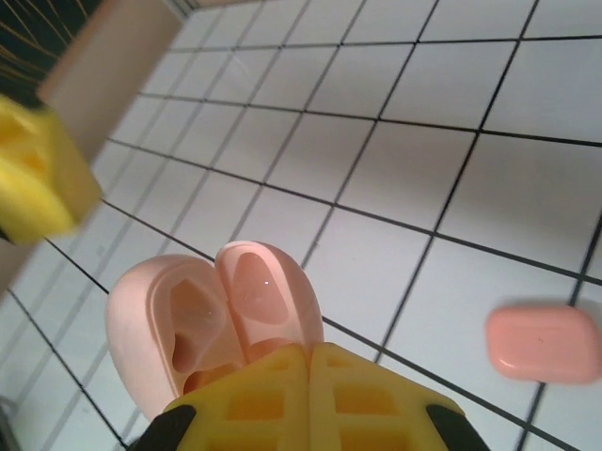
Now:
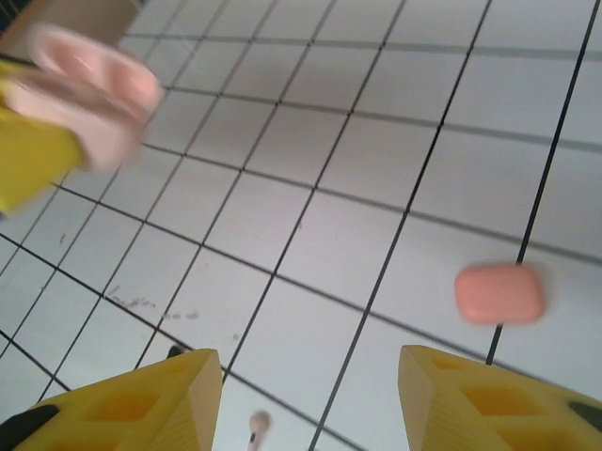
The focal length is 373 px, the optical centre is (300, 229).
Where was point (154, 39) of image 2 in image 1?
[192, 53]
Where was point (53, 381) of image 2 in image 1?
[82, 392]
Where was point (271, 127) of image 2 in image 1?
[294, 138]
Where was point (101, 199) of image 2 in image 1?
[135, 214]
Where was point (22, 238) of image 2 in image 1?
[68, 248]
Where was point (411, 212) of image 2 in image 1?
[439, 235]
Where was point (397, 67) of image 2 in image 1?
[432, 66]
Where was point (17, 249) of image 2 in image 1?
[63, 258]
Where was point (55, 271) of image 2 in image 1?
[91, 282]
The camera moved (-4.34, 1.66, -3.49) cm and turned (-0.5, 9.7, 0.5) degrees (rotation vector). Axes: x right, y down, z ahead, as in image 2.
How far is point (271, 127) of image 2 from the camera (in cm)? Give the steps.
In image 1: (294, 138)
Lens distortion: small
Without the rotation = (294, 138) rotated by (0.5, -9.7, -0.5) degrees = (229, 133)
Disparity in x = 229 − 271 = -42 px
Pixels from centre = 229 − 300 = -71 px
Depth = (focal length × move right − pixels from centre × move ahead) ÷ disparity = (373 × (-4.34) − (-71) × (-3.49)) ÷ (-42) = (-1618.82 − 247.79) ÷ (-42) = -1866.61 ÷ (-42) = 44.4 cm
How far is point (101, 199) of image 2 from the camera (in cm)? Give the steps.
In image 1: (135, 214)
Lens distortion: small
Without the rotation = (135, 214) rotated by (0.5, -9.7, -0.5) degrees = (52, 211)
Disparity in x = 52 − 101 = -49 px
Pixels from centre = 52 − 300 = -248 px
Depth = (focal length × move right − pixels from centre × move ahead) ÷ disparity = (373 × (-4.34) − (-248) × (-3.49)) ÷ (-49) = (-1618.82 − 865.52) ÷ (-49) = -2484.34 ÷ (-49) = 50.7 cm
